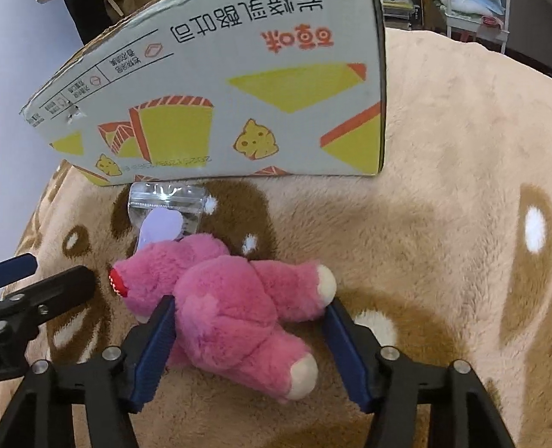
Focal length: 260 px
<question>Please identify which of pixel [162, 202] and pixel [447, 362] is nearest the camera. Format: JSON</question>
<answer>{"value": "pixel [447, 362]"}</answer>
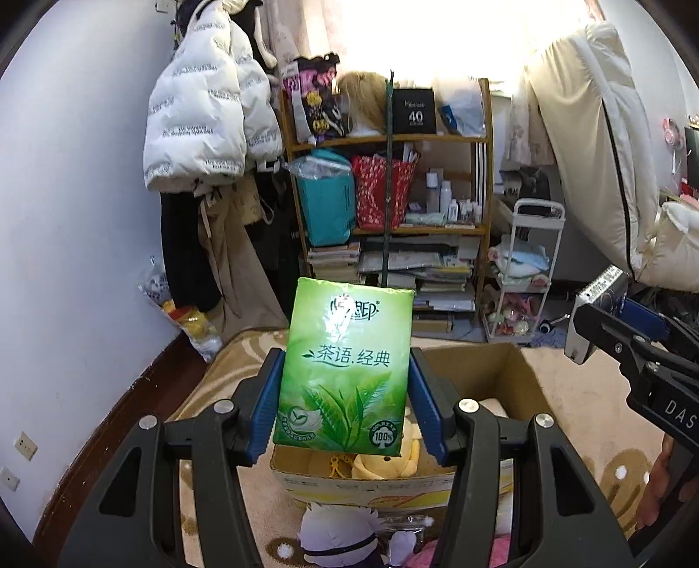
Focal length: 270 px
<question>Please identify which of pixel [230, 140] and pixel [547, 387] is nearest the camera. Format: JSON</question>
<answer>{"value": "pixel [547, 387]"}</answer>
